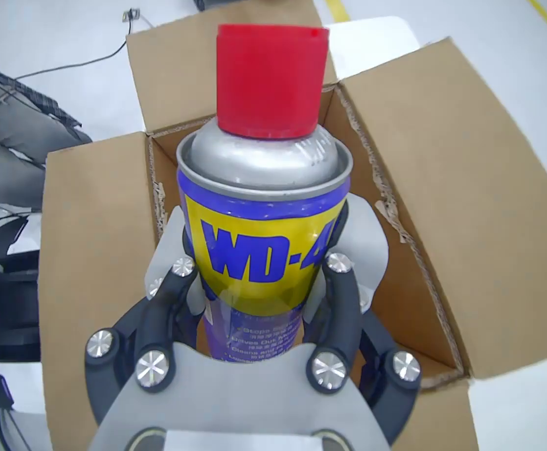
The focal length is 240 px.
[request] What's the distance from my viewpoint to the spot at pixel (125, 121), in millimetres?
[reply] 1112 mm
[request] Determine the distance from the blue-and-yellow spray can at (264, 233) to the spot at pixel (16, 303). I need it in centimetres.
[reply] 85.9 cm
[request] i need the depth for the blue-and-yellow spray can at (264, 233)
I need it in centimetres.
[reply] 7.3 cm
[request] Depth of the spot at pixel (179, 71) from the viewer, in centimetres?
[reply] 24.6 cm
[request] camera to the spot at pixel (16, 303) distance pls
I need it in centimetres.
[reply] 54.1 cm
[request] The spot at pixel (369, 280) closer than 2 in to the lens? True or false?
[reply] False
